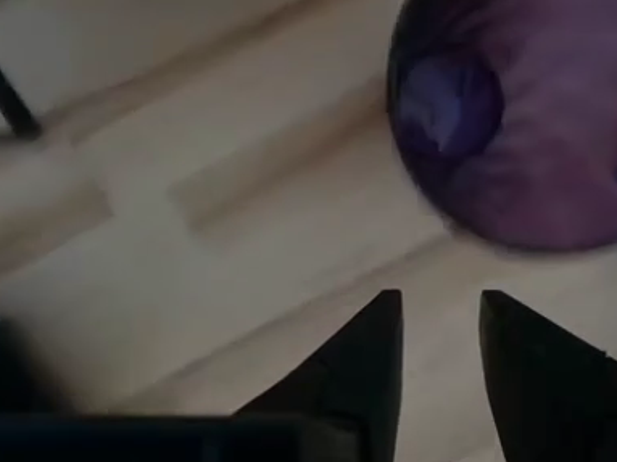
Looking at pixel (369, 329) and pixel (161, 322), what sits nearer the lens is pixel (369, 329).
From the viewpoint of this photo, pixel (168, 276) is 11.9 inches away.
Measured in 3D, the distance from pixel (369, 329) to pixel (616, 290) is 10.6 inches.
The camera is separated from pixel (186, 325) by 12.1 inches.
